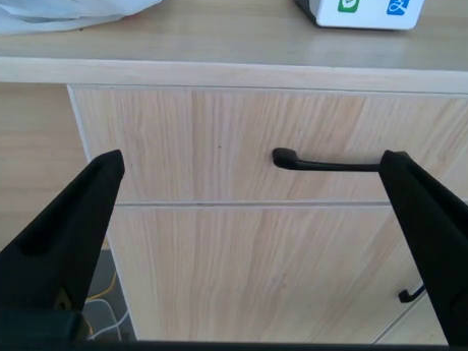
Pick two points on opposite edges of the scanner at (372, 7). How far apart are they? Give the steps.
Physical size ≈ 10.4 cm
Edges: (300, 7), (421, 7)
Apparent size = 421 - 300 = 121 px
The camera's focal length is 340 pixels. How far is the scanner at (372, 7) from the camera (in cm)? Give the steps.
Distance from the camera = focal length * physical size / apparent size = 340 * 10.4 / 121 = 29.2 cm
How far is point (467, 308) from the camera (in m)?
0.08
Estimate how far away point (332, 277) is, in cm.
44.8
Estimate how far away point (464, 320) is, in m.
0.08
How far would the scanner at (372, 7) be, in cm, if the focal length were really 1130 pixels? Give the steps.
Distance from the camera = focal length * physical size / apparent size = 1130 * 10.4 / 121 = 97.1 cm
